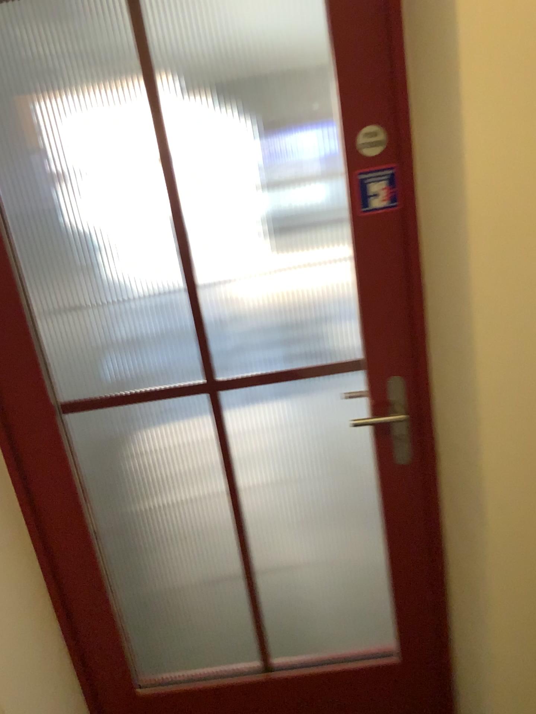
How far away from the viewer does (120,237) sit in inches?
52.6

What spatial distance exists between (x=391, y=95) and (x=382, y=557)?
1845 mm

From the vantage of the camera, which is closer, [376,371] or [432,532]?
[376,371]

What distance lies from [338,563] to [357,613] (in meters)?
0.28

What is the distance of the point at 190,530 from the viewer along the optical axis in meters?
2.73

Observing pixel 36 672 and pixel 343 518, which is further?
pixel 343 518

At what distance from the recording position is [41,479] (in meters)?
1.45

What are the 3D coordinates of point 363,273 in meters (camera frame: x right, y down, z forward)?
(0.21, -0.18, 1.31)

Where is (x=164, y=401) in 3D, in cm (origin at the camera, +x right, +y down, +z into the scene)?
(-29, 13, 162)

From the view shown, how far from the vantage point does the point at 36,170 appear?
1.29m

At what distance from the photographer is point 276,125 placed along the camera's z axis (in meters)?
1.26

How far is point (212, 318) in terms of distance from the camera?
1417mm

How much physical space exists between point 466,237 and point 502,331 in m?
0.17

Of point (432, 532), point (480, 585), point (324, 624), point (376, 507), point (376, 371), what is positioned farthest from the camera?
point (376, 507)

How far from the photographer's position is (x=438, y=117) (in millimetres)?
997

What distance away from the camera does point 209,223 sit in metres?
1.33

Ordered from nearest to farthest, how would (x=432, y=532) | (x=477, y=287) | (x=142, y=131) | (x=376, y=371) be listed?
(x=477, y=287)
(x=142, y=131)
(x=376, y=371)
(x=432, y=532)

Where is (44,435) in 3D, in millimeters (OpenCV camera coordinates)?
(-539, 193, 1414)

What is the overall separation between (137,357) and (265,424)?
5.80ft

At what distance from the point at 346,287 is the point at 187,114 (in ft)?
1.69

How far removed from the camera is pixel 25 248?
133 cm

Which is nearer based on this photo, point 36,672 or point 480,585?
point 480,585

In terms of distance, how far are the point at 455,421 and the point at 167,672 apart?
1434 millimetres
